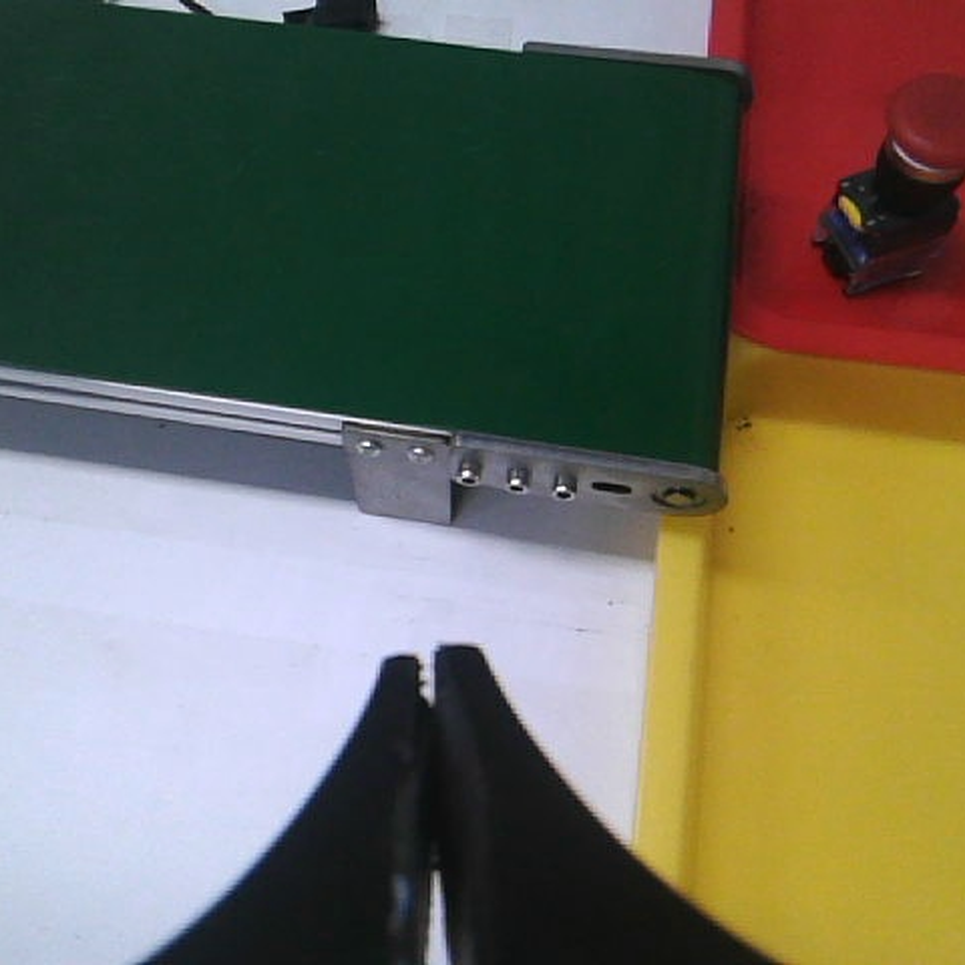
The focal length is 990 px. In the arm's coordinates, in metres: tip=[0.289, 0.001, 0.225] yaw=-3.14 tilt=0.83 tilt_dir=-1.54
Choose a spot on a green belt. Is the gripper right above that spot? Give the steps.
Green belt: pixel (248, 204)
Where the gripper would land: (475, 875)
Offset right in the picture ≈ -0.065 m
Offset up in the picture ≈ 0.195 m
Picture right, in the arm's axes = (cos(yaw), sin(yaw)) = (cos(-3.14), sin(-3.14)) = (-1.000, -0.002)
Picture up, in the arm's axes = (-sin(yaw), cos(yaw)) = (0.002, -1.000)
Move = offset right * picture right + offset up * picture up = -0.065 * (-1.000, -0.002) + 0.195 * (0.002, -1.000) = (0.065, -0.195) m
New position = tip + move = (0.289, 0.001) + (0.065, -0.195) = (0.354, -0.194) m
Length of the move = sqrt(0.065^2 + (-0.195)^2) = 0.206 m
Lined up (within 0.02 m)? 0.206 >= 0.02, so no
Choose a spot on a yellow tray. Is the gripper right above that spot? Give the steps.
Yellow tray: pixel (893, 664)
Where the gripper would land: (475, 875)
Offset right in the picture ≈ 0.136 m
Offset up in the picture ≈ 0.060 m
Picture right, in the arm's axes = (cos(yaw), sin(yaw)) = (cos(-3.14), sin(-3.14)) = (-1.000, -0.002)
Picture up, in the arm's axes = (-sin(yaw), cos(yaw)) = (0.002, -1.000)
Move = offset right * picture right + offset up * picture up = 0.136 * (-1.000, -0.002) + 0.060 * (0.002, -1.000) = (-0.136, -0.060) m
New position = tip + move = (0.289, 0.001) + (-0.136, -0.060) = (0.153, -0.059) m
Length of the move = sqrt((-0.136)^2 + (-0.060)^2) = 0.149 m
Lined up (within 0.02 m)? 0.149 >= 0.02, so no
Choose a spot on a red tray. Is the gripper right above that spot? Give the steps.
Red tray: pixel (833, 332)
Where the gripper would land: (475, 875)
Offset right in the picture ≈ 0.127 m
Offset up in the picture ≈ 0.164 m
Picture right, in the arm's axes = (cos(yaw), sin(yaw)) = (cos(-3.14), sin(-3.14)) = (-1.000, -0.002)
Picture up, in the arm's axes = (-sin(yaw), cos(yaw)) = (0.002, -1.000)
Move = offset right * picture right + offset up * picture up = 0.127 * (-1.000, -0.002) + 0.164 * (0.002, -1.000) = (-0.127, -0.164) m
New position = tip + move = (0.289, 0.001) + (-0.127, -0.164) = (0.162, -0.163) m
Length of the move = sqrt((-0.127)^2 + (-0.164)^2) = 0.207 m
Lined up (within 0.02 m)? 0.207 >= 0.02, so no
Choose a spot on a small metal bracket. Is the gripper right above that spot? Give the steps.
Small metal bracket: pixel (401, 473)
Where the gripper would land: (475, 875)
Offset right in the picture ≈ -0.019 m
Offset up in the picture ≈ 0.112 m
Picture right, in the arm's axes = (cos(yaw), sin(yaw)) = (cos(-3.14), sin(-3.14)) = (-1.000, -0.002)
Picture up, in the arm's axes = (-sin(yaw), cos(yaw)) = (0.002, -1.000)
Move = offset right * picture right + offset up * picture up = -0.019 * (-1.000, -0.002) + 0.112 * (0.002, -1.000) = (0.019, -0.112) m
New position = tip + move = (0.289, 0.001) + (0.019, -0.112) = (0.308, -0.111) m
Length of the move = sqrt(0.019^2 + (-0.112)^2) = 0.114 m
Lined up (within 0.02 m)? 0.114 >= 0.02, so no
